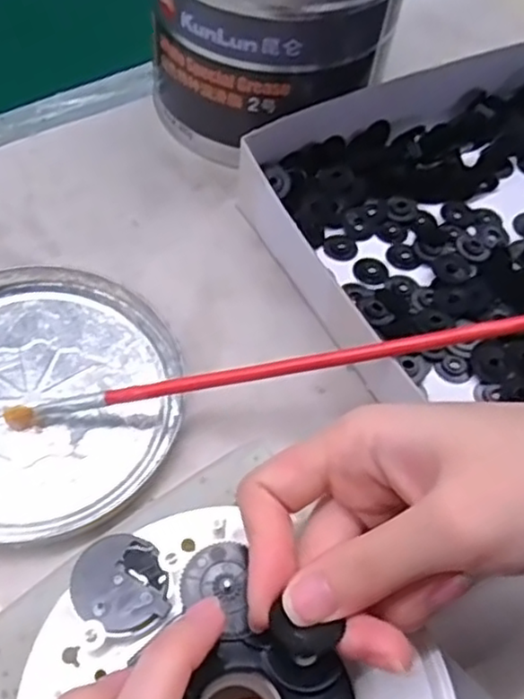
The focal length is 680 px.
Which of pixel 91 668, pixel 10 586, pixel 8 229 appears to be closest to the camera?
pixel 91 668

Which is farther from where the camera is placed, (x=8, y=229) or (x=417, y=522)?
(x=8, y=229)

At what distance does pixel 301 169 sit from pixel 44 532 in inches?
8.55

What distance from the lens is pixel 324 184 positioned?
357 mm

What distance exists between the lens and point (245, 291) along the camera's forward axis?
1.069 feet

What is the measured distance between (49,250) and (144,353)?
0.08 metres

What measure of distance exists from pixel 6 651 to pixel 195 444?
108 millimetres

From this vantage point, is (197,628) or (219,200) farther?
(219,200)

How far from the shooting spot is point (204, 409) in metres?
0.29

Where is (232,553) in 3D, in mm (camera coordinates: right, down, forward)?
(-9, 62, 202)

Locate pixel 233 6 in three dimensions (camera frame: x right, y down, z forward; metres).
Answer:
(-0.013, -0.150, 0.306)

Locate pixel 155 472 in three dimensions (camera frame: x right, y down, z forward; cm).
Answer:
(-4.3, 5.0, 27.1)

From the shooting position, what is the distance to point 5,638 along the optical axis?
0.21 m

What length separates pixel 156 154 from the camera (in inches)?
14.58

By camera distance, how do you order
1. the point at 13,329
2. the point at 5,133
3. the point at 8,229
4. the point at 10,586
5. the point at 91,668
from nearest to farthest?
the point at 91,668, the point at 10,586, the point at 13,329, the point at 8,229, the point at 5,133

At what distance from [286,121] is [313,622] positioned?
253 mm

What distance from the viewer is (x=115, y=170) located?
1.187 ft

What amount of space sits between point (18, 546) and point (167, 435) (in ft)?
0.24

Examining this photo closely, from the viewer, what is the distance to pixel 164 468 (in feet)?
0.90

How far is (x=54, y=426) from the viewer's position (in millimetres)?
279

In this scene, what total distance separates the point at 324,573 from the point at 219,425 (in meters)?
0.12

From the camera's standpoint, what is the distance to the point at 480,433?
0.18 meters

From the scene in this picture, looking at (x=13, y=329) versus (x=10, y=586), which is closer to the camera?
(x=10, y=586)
